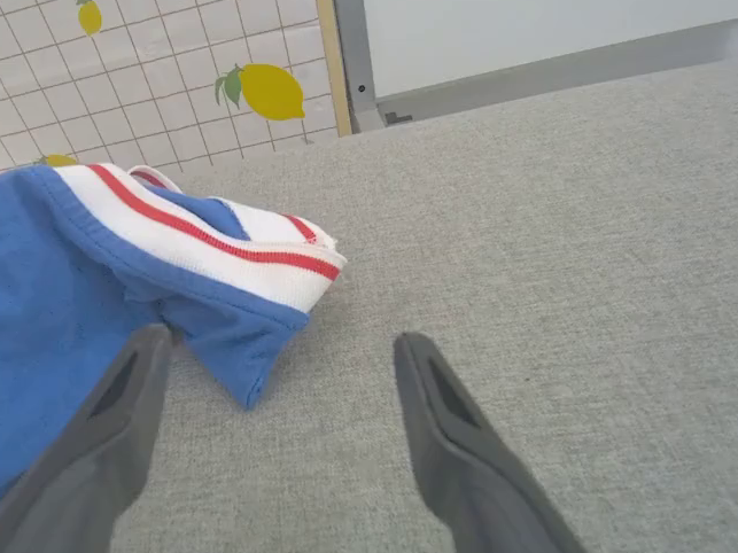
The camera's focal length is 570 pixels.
(1) Say whether pixel (402, 71) sits closer to the lens than pixel (556, 243) does.
Solution: no
